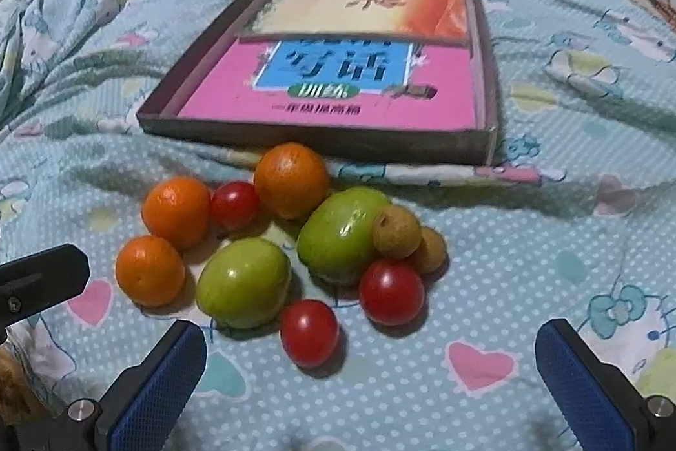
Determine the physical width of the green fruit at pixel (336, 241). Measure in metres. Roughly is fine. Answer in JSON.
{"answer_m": 0.05}
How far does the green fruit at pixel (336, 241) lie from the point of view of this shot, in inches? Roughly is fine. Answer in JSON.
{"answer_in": 7}
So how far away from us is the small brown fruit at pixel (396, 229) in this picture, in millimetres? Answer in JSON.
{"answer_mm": 172}
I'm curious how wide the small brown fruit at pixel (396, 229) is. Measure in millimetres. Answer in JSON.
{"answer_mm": 21}
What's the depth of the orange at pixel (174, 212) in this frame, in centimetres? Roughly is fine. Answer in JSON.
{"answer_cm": 19}
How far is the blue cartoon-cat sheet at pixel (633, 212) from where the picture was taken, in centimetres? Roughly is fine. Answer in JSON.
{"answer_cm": 21}
